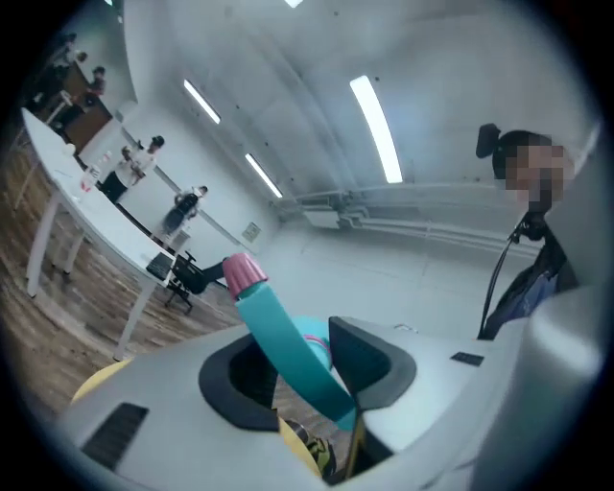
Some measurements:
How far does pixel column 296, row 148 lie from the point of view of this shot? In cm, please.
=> Around 319.3 cm
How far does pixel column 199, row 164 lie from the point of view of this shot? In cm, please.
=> Around 357.8 cm
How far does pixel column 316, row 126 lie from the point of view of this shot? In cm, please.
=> Around 241.0 cm
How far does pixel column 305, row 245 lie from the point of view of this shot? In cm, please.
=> Around 446.4 cm
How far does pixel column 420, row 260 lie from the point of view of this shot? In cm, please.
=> Around 237.3 cm
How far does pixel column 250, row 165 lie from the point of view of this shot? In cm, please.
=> Around 430.1 cm
